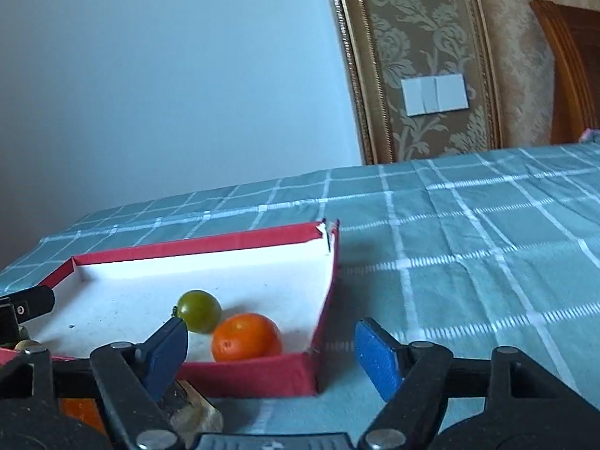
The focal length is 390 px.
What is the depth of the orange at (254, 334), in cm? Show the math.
True size: about 4.2 cm
Edge pixels: (212, 340), (278, 331)
Apparent size = sqrt((278 - 212)^2 + (340 - 331)^2) = 67 px
Distance from the camera = focal length * true size / apparent size = 390 * 4.2 / 67 = 24.4 cm
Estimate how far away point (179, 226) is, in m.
0.577
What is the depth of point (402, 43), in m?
0.801
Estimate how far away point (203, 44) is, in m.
0.844
